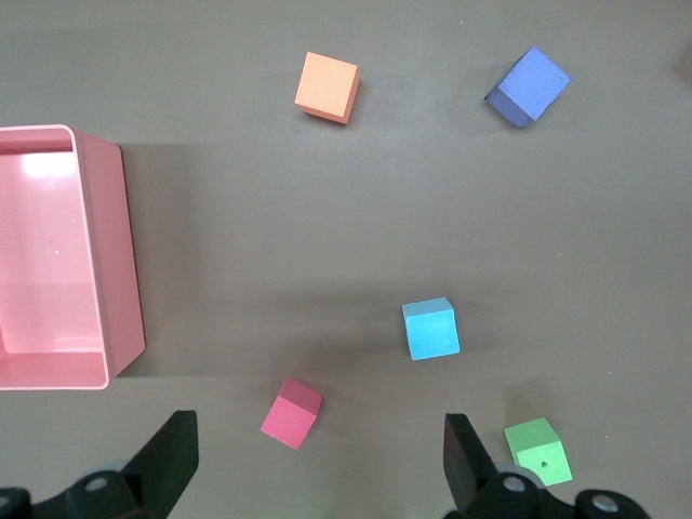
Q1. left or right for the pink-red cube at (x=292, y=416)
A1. left

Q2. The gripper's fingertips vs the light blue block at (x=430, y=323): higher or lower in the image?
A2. lower

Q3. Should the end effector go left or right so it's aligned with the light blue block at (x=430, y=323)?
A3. right

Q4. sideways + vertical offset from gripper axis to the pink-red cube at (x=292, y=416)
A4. left 67mm, then down 177mm

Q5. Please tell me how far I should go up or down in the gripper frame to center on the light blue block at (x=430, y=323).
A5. down 44mm

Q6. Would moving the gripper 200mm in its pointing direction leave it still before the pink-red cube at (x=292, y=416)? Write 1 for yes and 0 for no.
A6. 1

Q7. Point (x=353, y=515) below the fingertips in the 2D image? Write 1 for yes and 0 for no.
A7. 1

